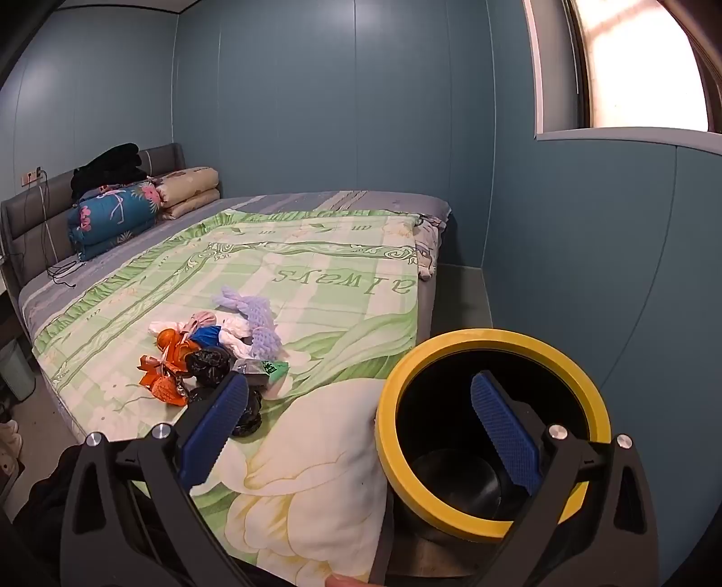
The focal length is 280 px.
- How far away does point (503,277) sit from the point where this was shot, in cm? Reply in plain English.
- Along the camera's viewing axis, point (503,277) is 114.8 centimetres out.
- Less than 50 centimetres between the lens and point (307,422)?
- yes
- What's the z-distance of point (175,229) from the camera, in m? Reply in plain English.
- The range from the camera to point (175,229) is 1.285 metres.
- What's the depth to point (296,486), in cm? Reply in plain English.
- The distance between the lens and point (296,486) is 23.5 centimetres.
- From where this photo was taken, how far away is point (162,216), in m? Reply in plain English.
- Along the camera's viewing axis, point (162,216) is 1.550 metres out.
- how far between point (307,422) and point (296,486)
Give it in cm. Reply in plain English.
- The real-world distance between point (307,422) and point (296,486) is approximately 8.8 centimetres.
